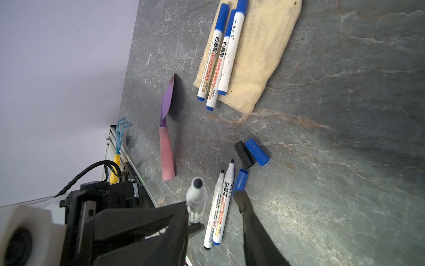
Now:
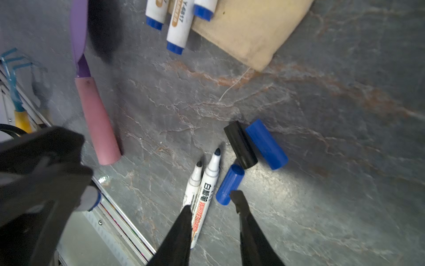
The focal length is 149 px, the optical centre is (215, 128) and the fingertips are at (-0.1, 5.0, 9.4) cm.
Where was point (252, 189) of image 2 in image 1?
[254, 186]
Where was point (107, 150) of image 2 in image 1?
[168, 170]
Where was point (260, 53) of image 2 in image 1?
[246, 106]
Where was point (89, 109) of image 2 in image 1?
[163, 144]
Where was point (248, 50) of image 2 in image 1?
[241, 105]
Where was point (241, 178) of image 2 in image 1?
[246, 176]
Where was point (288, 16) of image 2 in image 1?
[256, 90]
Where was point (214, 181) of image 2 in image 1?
[231, 181]
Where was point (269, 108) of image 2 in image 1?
[257, 133]
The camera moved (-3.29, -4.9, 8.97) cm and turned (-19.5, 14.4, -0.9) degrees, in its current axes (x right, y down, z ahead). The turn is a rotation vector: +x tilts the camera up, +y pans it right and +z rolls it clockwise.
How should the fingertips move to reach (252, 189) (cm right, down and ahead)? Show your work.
In image 1: (254, 186)
Lens distortion: small
Corrected for the turn = (254, 186) rotated by (19.5, -14.4, 0.9) degrees = (214, 132)
Disparity in y = 132 − 189 = -57 px
Pixels from centre = 132 − 128 = 4 px
Depth = (focal length × move down − pixels from centre × move ahead) ÷ disparity = (149 × (-4.9) − 4 × 8.97) ÷ (-57) = (-730.1 − 35.88) ÷ (-57) = -765.98 ÷ (-57) = 13.4 cm
Right of the camera ≈ 3.4 cm
Down from the camera ≈ 5.2 cm
Offset = (right, down, depth) − fingertips = (3.4, 5.2, 13.4) − (-0.1, 5.0, 9.4) = (3.5, 0.2, 4.0) cm
If I closed now, would that point be between the fingertips? no
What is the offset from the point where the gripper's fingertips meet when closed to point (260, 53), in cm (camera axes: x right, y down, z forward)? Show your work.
In image 1: (246, 106)
Lens distortion: small
Corrected for the turn = (246, 106) rotated by (19.5, -14.4, 0.9) degrees = (210, 50)
Disparity in x = 210 − 260 = -50 px
Pixels from centre = 210 − 215 = -5 px
Depth = (focal length × move right − pixels from centre × move ahead) ÷ disparity = (149 × (-3.29) − (-5) × 8.97) ÷ (-50) = (-490.21 − (-44.85)) ÷ (-50) = -445.36 ÷ (-50) = 8.9 cm
Right of the camera ≈ 2.7 cm
Down from the camera ≈ -4.2 cm
Offset = (right, down, depth) − fingertips = (2.7, -4.2, 8.9) − (-0.1, 5.0, 9.4) = (2.8, -9.2, -0.5) cm
If I closed now, would that point be between the fingertips? no
